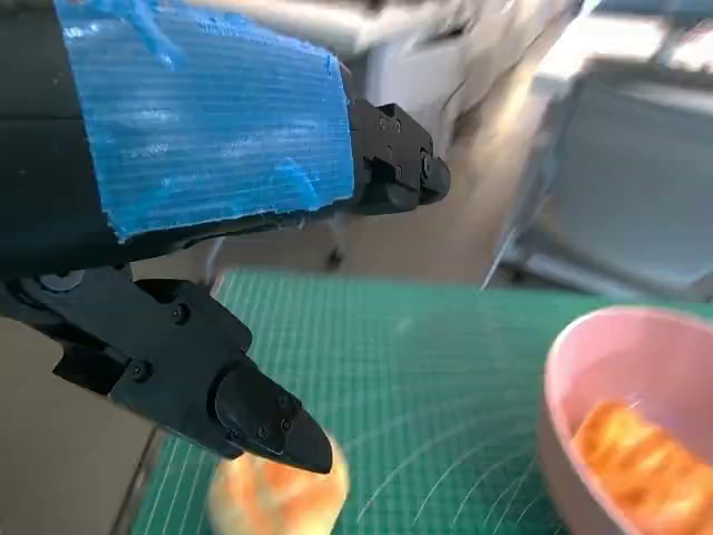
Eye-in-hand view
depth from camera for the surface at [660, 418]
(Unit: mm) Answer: 327 millimeters.
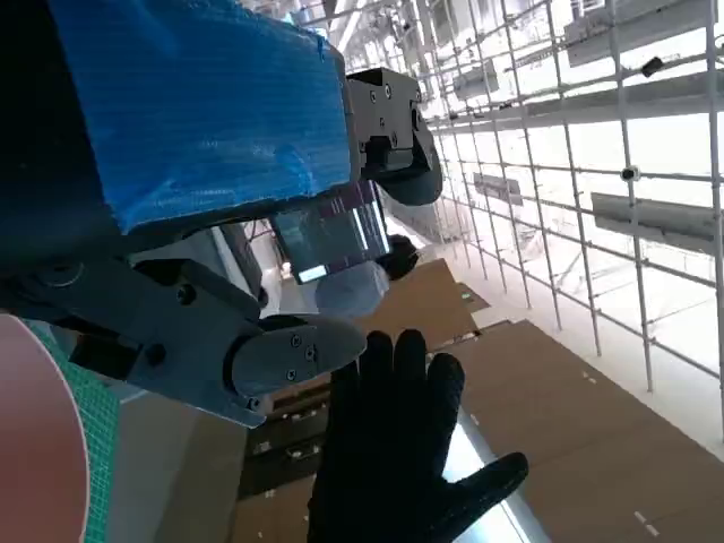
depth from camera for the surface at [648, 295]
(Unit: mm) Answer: 3023 millimeters.
